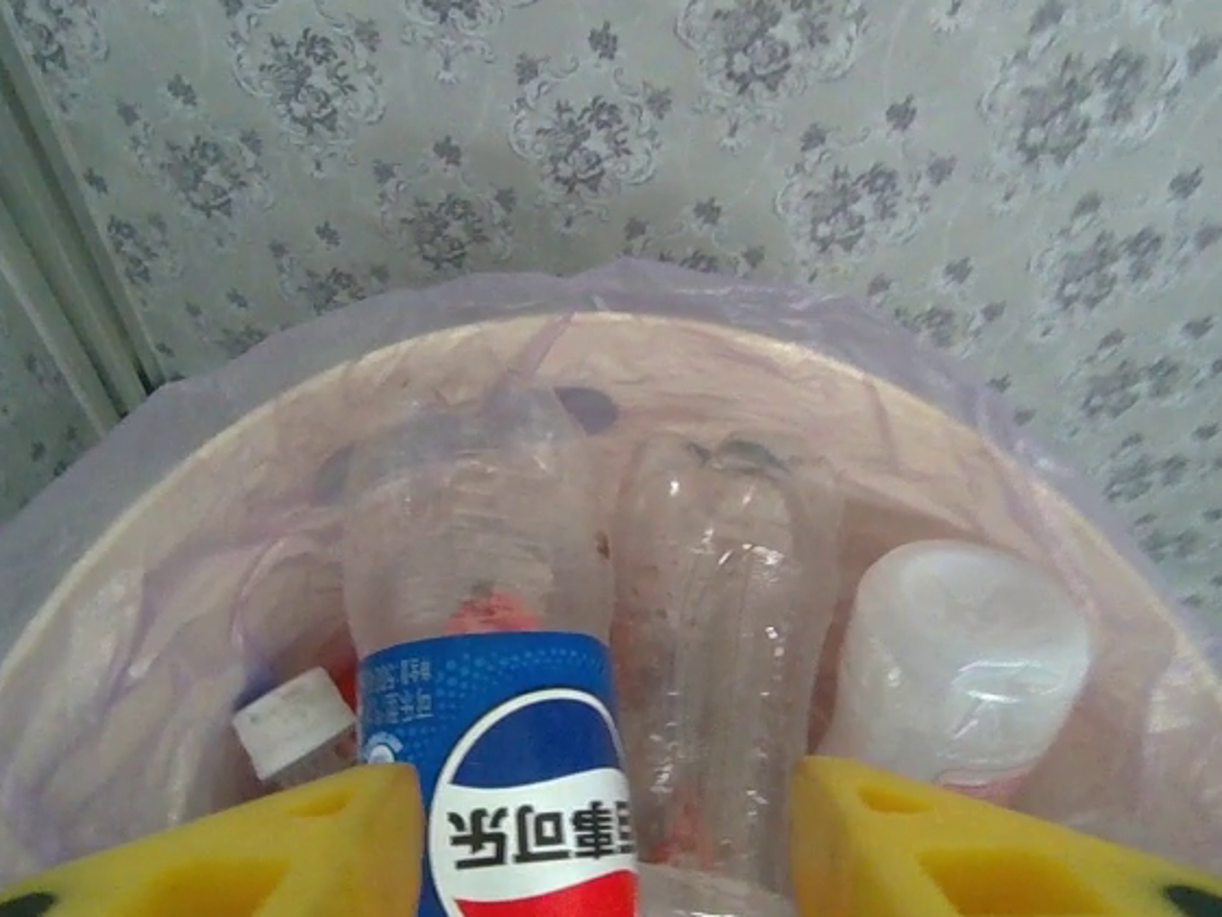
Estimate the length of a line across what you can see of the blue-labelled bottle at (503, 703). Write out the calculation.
Physical size ≈ 5.1 cm
Endpoints: (360, 716), (609, 694)
Size in pixels = √((609 - 360)² + (716 - 694)²) = 250 px
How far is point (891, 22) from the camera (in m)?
0.295
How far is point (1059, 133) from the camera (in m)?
0.320
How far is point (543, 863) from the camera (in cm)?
15.0
